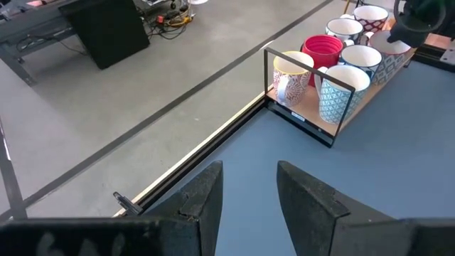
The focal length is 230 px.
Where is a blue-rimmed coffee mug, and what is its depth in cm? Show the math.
Position in the image: (360, 56)
Edge pixels: (344, 49), (377, 66)
Apparent size = √((377 − 344)² + (66 − 49)²) = 37 px
Actual size ≈ 7.9 cm
Depth = focal length × actual size / apparent size = 230 × 7.9 / 37 = 49.1 cm
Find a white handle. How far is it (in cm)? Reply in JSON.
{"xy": [283, 82], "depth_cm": 49.4}
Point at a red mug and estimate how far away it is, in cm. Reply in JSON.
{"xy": [323, 46], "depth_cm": 55.4}
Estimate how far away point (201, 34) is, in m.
2.684
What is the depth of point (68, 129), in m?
1.909
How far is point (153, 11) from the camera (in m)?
2.965
